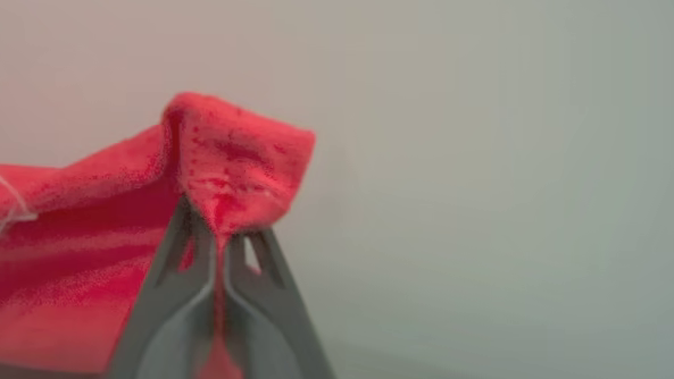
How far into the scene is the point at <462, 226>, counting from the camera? 35.8 centimeters.
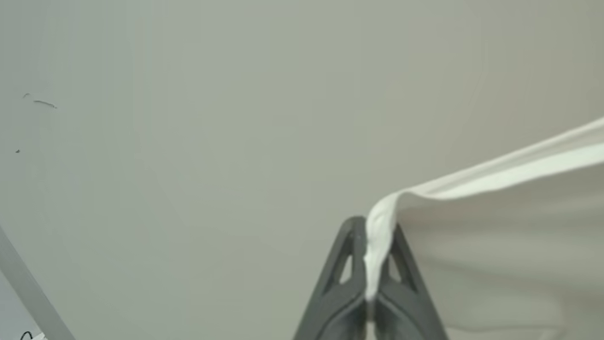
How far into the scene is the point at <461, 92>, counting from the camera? 39.4 centimeters.
